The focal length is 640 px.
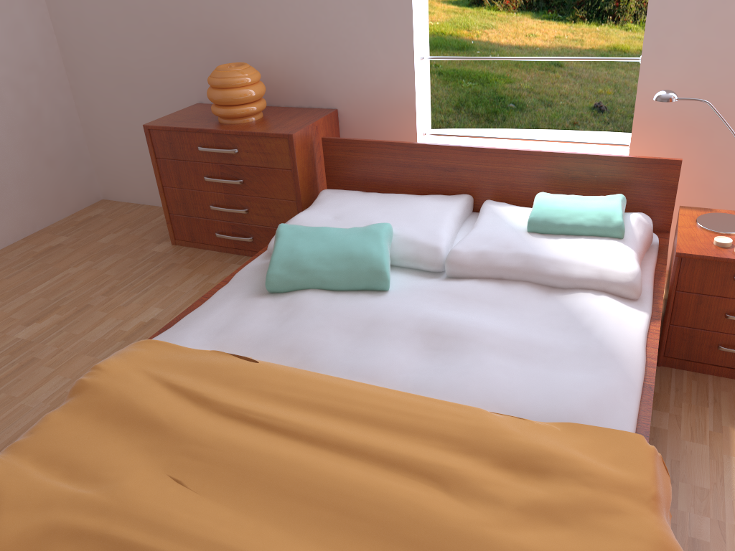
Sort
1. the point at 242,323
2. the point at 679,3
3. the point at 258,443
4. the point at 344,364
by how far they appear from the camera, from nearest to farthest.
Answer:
the point at 258,443 < the point at 344,364 < the point at 242,323 < the point at 679,3

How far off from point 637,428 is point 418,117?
1.77 m

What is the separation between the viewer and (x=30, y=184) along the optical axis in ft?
11.4

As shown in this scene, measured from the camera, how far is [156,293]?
2.81 metres

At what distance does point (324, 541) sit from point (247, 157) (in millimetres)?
1942

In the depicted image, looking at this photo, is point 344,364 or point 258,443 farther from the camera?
point 344,364

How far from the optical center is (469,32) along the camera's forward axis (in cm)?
450

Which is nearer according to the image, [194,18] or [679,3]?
[679,3]

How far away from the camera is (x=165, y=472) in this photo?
141cm

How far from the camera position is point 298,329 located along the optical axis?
1.88 m

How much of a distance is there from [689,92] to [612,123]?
2.25 metres

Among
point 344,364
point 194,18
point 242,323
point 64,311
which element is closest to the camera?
point 344,364

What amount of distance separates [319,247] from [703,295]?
121 centimetres

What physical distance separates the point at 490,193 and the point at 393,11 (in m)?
0.86

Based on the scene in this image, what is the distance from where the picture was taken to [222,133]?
2790 mm

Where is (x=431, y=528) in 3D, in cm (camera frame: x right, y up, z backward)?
(12, -48, -120)

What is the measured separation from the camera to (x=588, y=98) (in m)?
4.46

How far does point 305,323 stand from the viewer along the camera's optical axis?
1912mm

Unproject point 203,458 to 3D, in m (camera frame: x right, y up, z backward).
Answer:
(-0.37, -0.41, -1.42)

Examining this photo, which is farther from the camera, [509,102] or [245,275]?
[509,102]

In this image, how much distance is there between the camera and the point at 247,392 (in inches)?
63.4

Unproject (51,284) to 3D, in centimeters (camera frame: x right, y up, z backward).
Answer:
(-147, -4, -296)

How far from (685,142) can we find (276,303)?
5.42 feet
